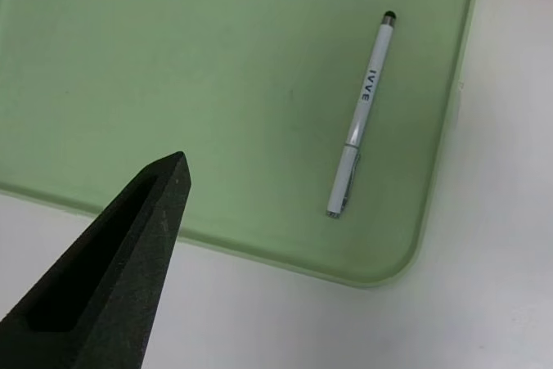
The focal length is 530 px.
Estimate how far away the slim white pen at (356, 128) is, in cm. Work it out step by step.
True size ≈ 13.9 cm
Edge pixels: (333, 216), (389, 11)
Size in pixels = √((389 − 333)² + (216 − 11)²) = 213 px
Distance = focal length × true size ÷ size in pixels = 530 × 13.9 ÷ 213 = 34.6 cm
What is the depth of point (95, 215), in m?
0.392
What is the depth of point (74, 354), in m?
0.071
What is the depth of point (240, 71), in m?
0.375
